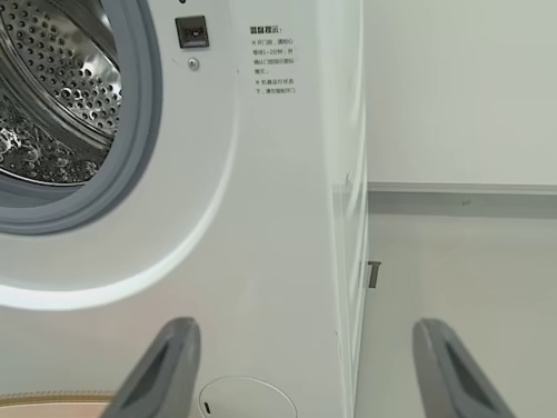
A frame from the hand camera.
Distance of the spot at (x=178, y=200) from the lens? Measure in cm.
46.6 centimeters.

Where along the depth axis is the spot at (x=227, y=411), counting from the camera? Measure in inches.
22.2 inches.

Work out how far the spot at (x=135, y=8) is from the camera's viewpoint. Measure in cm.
39.5 centimeters.

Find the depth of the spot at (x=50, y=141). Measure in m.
0.800 meters.

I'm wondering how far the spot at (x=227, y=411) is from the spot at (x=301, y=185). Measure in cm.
28.4 centimeters.

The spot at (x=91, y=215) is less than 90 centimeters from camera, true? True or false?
True.

